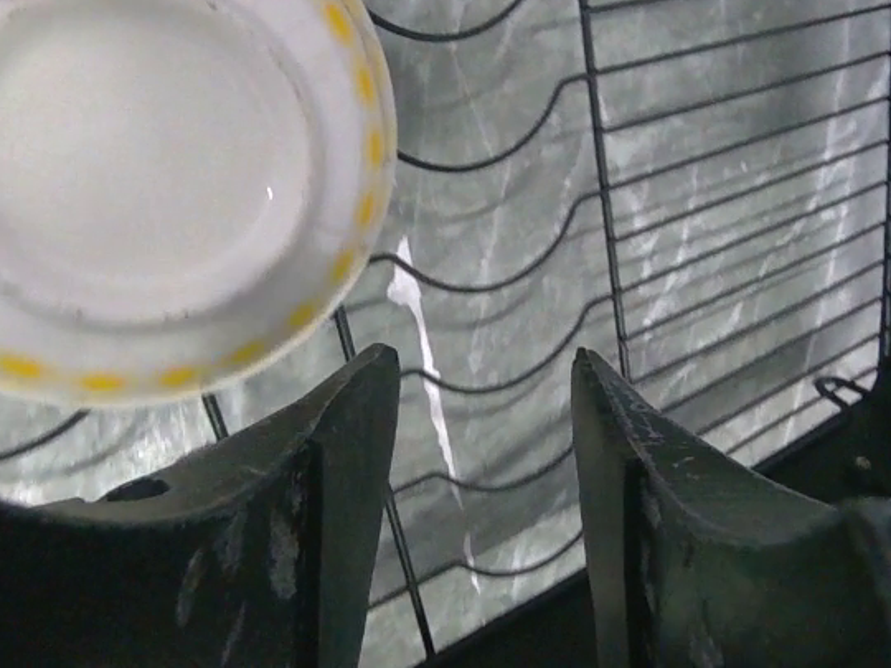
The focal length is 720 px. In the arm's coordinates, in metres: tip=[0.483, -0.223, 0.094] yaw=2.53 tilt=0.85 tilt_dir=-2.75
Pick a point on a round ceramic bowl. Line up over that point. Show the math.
Round ceramic bowl: at (104, 94)
Spot straight below the gripper: (357, 287)
Gap right in the picture ~ -0.063 m
Gap up in the picture ~ 0.055 m
Picture right, in the arm's axes = (cos(yaw), sin(yaw)) = (cos(2.53), sin(2.53)) = (-0.819, 0.574)
Picture up, in the arm's axes = (-sin(yaw), cos(yaw)) = (-0.574, -0.819)
Move = gap right * picture right + gap up * picture up = -0.063 * (-0.819, 0.574) + 0.055 * (-0.574, -0.819) = (0.020, -0.081) m
New position = tip + move = (0.483, -0.223) + (0.020, -0.081) = (0.503, -0.304) m
Length of the move = sqrt(0.020**2 + (-0.081)**2) = 0.083 m
Already lined up (within 0.02 m)? 0.083 >= 0.02, so no
